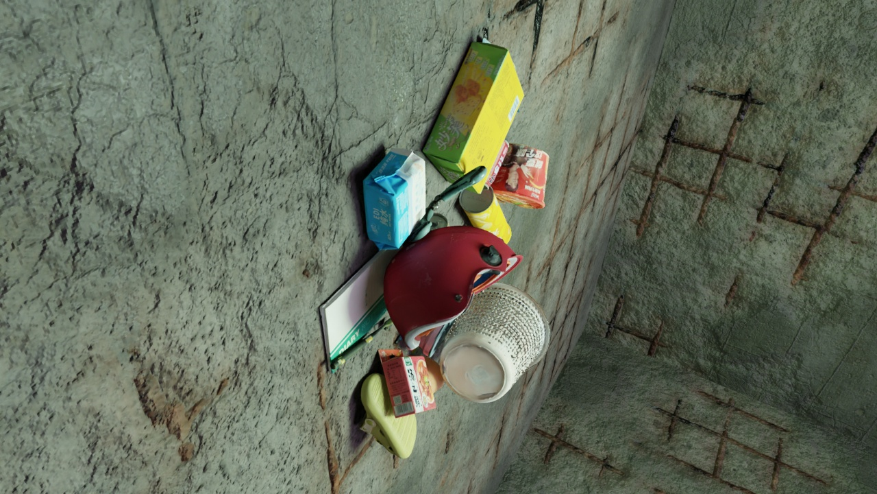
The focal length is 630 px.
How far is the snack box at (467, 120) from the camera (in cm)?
107.6
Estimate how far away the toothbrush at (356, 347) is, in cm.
103.8
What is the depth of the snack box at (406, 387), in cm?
116.8
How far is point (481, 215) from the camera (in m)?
1.270
